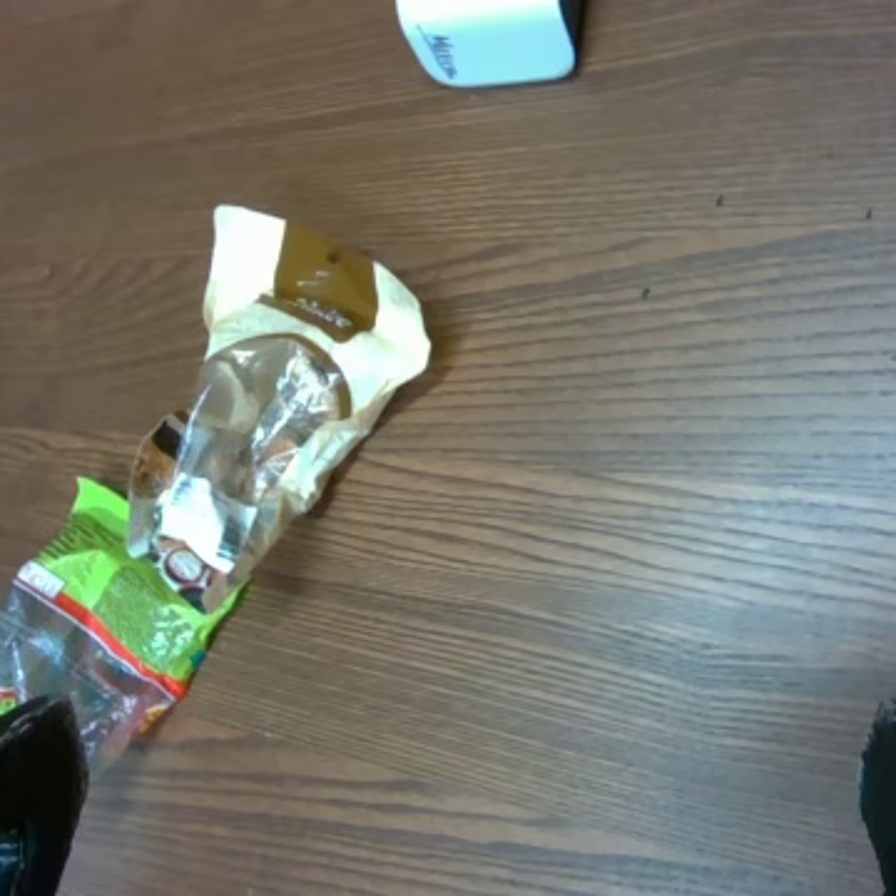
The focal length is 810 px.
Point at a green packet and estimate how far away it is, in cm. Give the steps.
Position in the image: (95, 635)
Edge pixels: (16, 578), (187, 685)
Size in the image = sqrt((187 - 16)^2 + (685 - 578)^2) = 202 px
Real size ≈ 11.6 cm
Depth = focal length * real size / size in the image = 810 * 11.6 / 202 = 46.5 cm
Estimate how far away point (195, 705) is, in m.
0.476
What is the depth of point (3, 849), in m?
0.081
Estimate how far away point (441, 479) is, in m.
0.432
